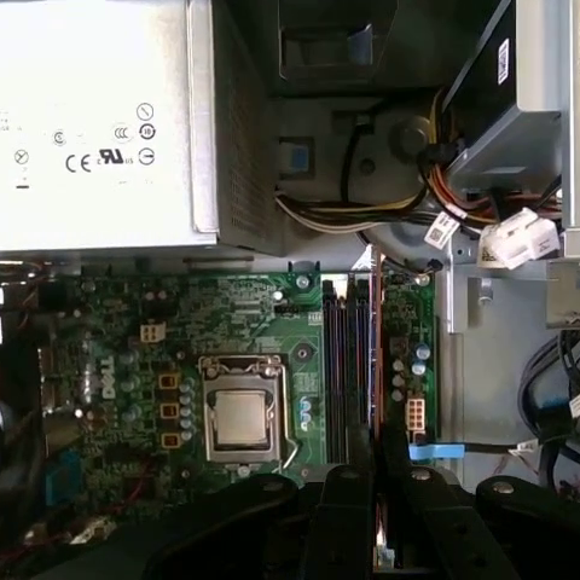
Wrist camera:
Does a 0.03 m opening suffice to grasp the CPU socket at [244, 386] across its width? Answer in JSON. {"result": false}
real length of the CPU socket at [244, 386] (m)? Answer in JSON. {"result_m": 0.07}
